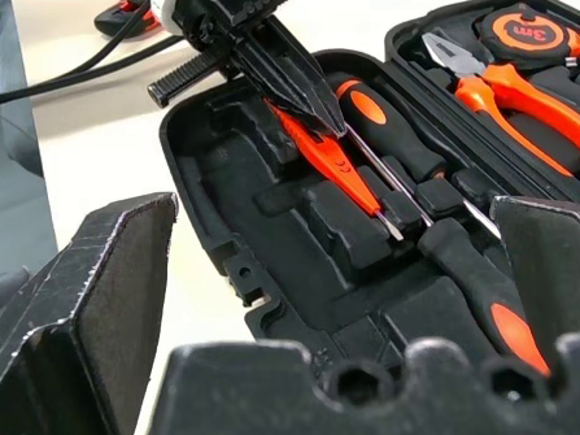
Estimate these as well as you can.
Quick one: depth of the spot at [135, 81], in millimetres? It's roughly 345 mm from the lens.
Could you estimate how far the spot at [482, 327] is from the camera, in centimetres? Approximately 20.2 cm.
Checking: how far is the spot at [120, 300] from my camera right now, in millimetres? Somewhere near 70 mm.
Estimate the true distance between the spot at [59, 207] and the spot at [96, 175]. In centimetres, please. The distance is about 2.6 cm.
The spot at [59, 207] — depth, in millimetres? It's about 279 mm away.
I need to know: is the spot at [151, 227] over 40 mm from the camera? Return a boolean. true
